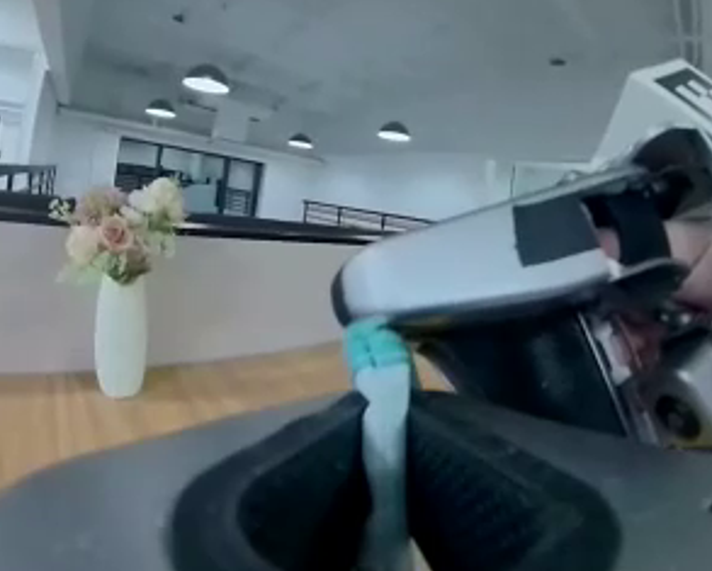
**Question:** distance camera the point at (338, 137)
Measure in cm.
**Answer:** 565.5 centimetres or so.

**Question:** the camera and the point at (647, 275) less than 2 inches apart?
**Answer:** no

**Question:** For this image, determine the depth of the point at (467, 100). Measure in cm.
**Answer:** That's 463.3 centimetres.

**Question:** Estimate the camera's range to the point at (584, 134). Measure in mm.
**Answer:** 4297 millimetres from the camera.

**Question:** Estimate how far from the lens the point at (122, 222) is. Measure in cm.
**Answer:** Looks like 38.4 centimetres.

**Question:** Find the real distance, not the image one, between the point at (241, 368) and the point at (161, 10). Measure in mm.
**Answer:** Around 4482 millimetres, point to point.

